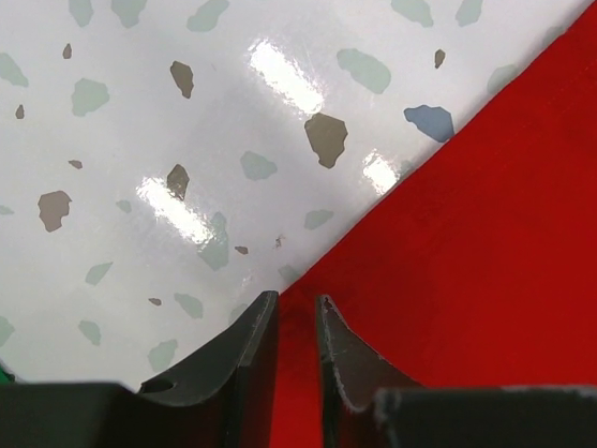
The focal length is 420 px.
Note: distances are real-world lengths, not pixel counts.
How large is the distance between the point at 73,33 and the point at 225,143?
0.065 m

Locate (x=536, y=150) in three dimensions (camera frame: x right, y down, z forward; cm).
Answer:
(8.6, -2.6, 14.6)

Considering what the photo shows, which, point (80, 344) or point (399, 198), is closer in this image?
point (399, 198)

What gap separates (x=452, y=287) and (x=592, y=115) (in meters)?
0.079

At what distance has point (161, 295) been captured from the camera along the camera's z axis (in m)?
0.169

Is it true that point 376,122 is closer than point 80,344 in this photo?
Yes

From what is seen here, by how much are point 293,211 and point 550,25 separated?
0.366 ft

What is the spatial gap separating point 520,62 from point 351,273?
0.097 metres

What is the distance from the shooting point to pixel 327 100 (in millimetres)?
151

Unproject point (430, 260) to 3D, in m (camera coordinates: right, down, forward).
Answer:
(0.050, 0.014, 0.156)

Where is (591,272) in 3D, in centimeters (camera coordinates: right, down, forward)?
(11.2, 1.9, 15.3)

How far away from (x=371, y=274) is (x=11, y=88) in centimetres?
15.0

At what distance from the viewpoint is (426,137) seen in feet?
0.495

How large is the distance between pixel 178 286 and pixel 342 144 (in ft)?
0.279

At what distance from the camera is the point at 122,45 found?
15.3 centimetres

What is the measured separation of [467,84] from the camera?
0.146 m

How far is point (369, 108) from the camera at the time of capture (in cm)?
15.1

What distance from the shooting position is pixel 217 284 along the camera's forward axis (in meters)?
0.167

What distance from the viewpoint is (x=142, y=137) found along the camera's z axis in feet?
0.519

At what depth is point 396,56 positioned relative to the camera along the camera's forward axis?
147 millimetres

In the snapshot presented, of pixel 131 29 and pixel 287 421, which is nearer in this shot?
pixel 131 29
